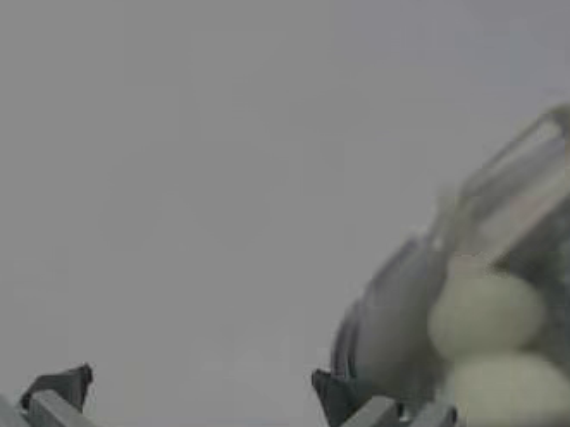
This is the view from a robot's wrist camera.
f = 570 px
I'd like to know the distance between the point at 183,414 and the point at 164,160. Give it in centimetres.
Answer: About 28.0 cm.
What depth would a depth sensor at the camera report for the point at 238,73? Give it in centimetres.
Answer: Maybe 62.1 cm.
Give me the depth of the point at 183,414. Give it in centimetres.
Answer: About 61.1 cm.
